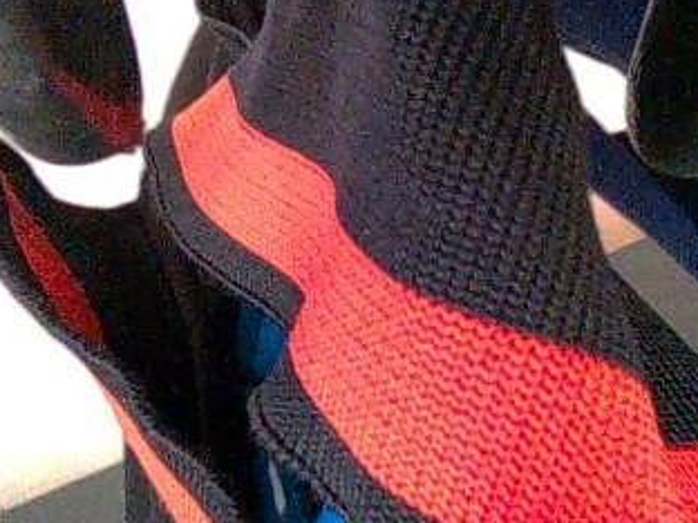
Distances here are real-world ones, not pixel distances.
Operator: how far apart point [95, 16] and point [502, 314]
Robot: Roughly 4.9 cm
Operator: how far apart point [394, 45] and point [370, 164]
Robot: Roughly 0.9 cm
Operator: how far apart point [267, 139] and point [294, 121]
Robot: Roughly 0.5 cm
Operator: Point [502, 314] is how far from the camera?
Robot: Roughly 5.9 cm
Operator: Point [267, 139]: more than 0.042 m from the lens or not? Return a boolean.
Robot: True
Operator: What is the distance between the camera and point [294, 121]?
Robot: Roughly 8.1 cm
